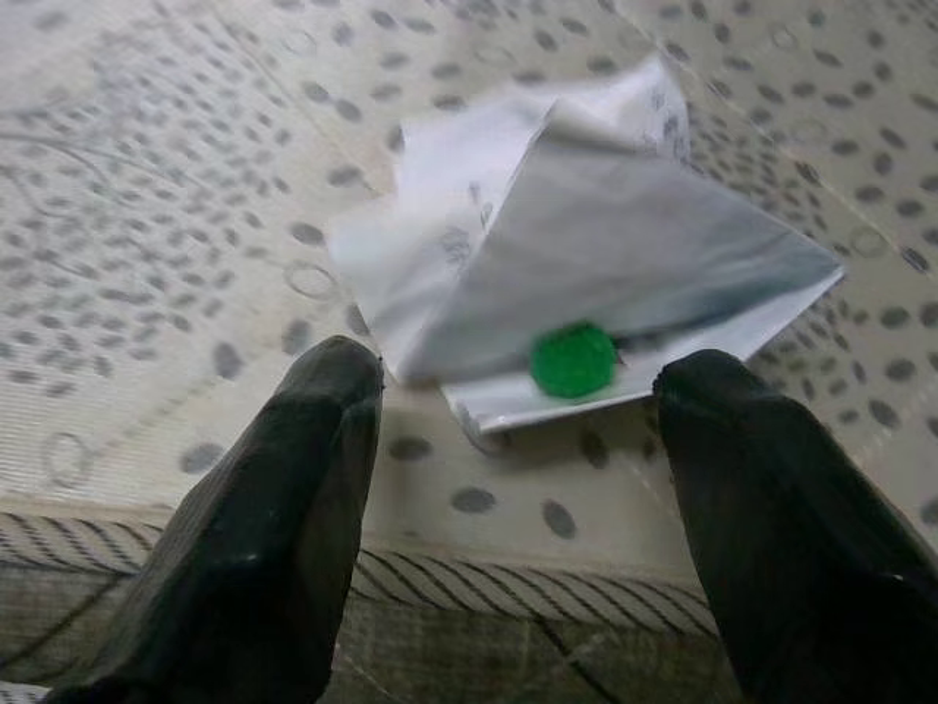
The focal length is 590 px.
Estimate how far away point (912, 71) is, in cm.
19.1
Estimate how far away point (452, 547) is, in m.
0.12
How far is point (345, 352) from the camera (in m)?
0.10
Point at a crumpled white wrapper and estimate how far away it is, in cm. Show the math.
Location: (585, 277)
Edges: (364, 318), (724, 186)
Span in the image = sqrt((724 - 364)**2 + (318 - 186)**2) = 383 px
Physical span ~ 8.0 cm
Depth = focal length * physical span / span in the image = 590 * 8.0 / 383 = 12.3 cm
